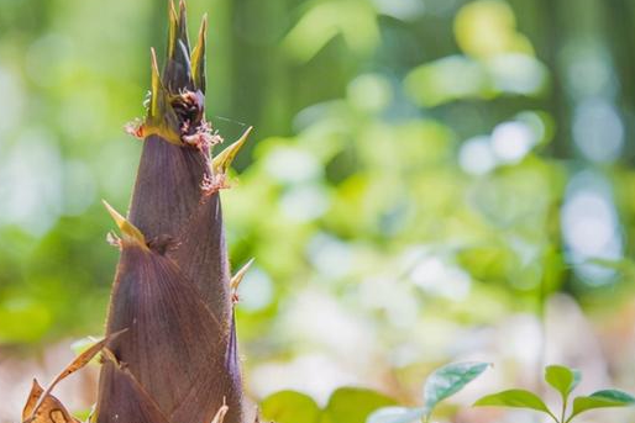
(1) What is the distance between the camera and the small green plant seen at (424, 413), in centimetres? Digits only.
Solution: 62.0
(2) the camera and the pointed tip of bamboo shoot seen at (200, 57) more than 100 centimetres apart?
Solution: no
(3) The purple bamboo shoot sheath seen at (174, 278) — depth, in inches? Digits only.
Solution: 20.4
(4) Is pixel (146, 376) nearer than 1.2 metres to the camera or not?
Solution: yes
